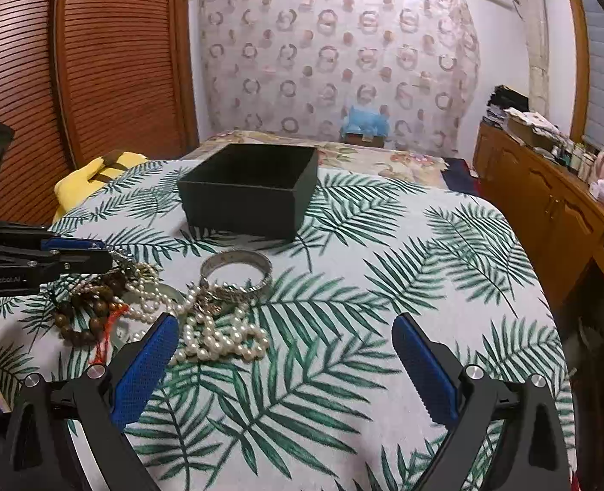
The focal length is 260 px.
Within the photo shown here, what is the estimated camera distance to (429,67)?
4.921 feet

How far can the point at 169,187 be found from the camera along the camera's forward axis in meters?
0.366

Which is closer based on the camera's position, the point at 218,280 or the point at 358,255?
the point at 218,280

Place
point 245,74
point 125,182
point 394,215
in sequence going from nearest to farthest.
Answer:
point 394,215, point 125,182, point 245,74

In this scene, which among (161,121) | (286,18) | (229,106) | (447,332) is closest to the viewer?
(447,332)

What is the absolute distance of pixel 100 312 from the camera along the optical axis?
0.158 metres

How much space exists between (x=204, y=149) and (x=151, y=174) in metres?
0.949

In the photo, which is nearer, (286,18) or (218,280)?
(218,280)

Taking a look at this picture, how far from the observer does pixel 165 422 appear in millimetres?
119

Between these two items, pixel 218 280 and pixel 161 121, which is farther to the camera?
pixel 161 121

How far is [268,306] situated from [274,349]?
3.9cm

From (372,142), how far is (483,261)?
1.766 meters

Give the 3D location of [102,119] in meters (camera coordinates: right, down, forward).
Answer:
(-0.772, -0.495, 0.721)

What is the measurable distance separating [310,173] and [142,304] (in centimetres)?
21.2

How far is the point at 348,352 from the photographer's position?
0.168m

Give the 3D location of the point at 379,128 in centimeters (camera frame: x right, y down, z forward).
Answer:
(61.0, -89.3, 183.0)

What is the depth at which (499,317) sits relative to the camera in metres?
0.180

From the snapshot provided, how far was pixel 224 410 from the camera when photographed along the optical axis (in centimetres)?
13.3

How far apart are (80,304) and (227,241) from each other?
167mm

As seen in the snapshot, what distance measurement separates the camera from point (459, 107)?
1.613 m

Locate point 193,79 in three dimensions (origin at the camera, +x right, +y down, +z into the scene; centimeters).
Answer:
(-91.9, -144.5, 182.2)

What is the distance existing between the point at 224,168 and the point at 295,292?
0.676ft

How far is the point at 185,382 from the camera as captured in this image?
144 mm
